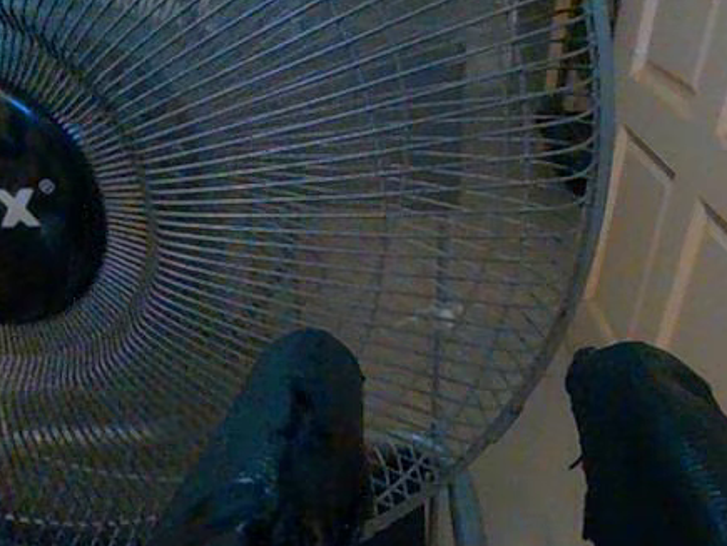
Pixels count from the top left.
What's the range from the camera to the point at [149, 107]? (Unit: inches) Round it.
9 inches.
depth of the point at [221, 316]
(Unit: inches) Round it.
10 inches.
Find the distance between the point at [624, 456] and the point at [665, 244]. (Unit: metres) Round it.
0.92 metres.
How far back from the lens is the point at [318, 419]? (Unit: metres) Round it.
0.07 metres.
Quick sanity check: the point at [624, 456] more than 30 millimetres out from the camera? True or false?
True.
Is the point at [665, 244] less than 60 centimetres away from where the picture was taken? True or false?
False.
